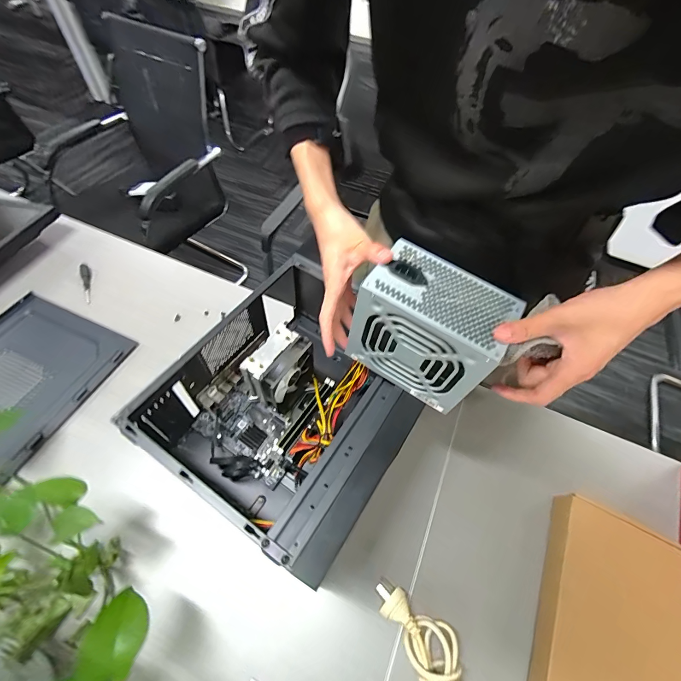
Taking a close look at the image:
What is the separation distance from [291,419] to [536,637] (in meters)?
0.431

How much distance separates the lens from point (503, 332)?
0.325 metres

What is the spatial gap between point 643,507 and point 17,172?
9.414 feet

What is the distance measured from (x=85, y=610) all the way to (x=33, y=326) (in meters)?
0.524

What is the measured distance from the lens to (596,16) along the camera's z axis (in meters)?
0.184

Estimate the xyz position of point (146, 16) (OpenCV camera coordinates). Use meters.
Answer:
(-1.047, -1.751, 1.880)

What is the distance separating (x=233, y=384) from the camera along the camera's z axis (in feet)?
1.966

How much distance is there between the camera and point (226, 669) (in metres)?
0.437

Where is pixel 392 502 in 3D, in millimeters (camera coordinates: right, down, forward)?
(80, 247, 531)

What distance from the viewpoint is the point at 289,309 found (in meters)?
0.685

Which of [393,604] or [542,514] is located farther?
[542,514]

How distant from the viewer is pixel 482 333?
332mm

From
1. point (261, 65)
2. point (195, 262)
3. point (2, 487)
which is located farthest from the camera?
point (195, 262)

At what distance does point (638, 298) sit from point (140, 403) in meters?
0.520

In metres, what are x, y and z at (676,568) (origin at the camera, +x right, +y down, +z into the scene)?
(0.468, 0.318, 0.485)

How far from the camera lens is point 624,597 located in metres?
0.511

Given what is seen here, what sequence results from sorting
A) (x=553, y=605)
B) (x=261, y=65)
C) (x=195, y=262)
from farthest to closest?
1. (x=195, y=262)
2. (x=553, y=605)
3. (x=261, y=65)

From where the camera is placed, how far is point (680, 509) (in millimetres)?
546

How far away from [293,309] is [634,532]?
0.678m

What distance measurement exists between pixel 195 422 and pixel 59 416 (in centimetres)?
23.2

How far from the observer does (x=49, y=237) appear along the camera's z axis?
2.586 ft

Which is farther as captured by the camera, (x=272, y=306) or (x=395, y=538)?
(x=272, y=306)
